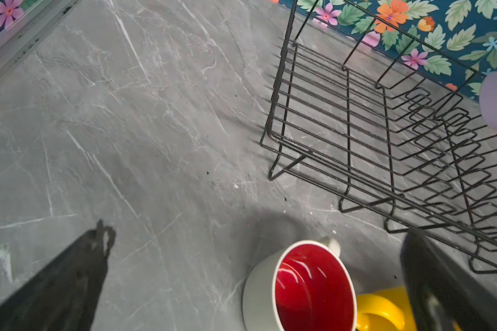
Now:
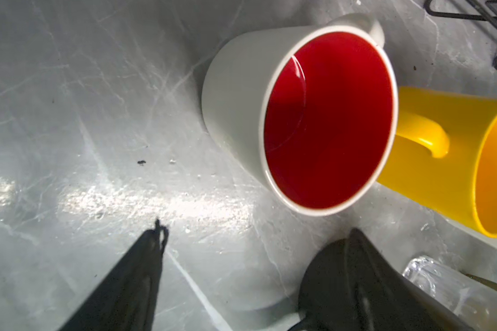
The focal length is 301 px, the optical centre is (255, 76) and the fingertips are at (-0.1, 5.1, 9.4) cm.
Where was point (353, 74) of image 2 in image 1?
[324, 272]
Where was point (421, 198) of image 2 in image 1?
out of view
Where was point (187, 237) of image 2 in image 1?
out of view
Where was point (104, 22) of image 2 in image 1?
[190, 261]
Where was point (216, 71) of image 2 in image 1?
[248, 286]
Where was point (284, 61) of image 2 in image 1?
[278, 268]
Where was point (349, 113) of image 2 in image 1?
[332, 302]
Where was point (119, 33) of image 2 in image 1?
[197, 267]
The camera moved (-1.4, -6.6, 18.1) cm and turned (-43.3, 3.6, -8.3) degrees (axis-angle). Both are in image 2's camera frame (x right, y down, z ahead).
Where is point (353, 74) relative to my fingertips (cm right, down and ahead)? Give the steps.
In image 1: (324, 272)
Lens distortion: small, but non-square pixels can throw off triangulation
Estimated depth ~ 17.5 cm
Right of the camera = (x - centre x) * depth / focal length = (353 - 255) * 17.5 / 301 = 5.7 cm
Down from the camera = (y - centre y) * depth / focal length = (74 - 76) * 17.5 / 301 = -0.1 cm
Offset = (right, down, depth) - fingertips = (5.7, -0.1, 17.5) - (-0.1, 5.1, 9.4) = (5.8, -5.2, 8.1) cm
Between the fingers? no
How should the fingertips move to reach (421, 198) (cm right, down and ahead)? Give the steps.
In image 1: out of view, so can't triangulate
Estimated depth ~ 20.3 cm
Right of the camera ~ 11.3 cm
Down from the camera ~ 7.8 cm
Offset = (right, down, depth) - fingertips = (11.3, 7.8, 20.3) - (-0.1, 5.1, 9.4) = (11.4, 2.7, 10.9) cm
Between the fingers? no
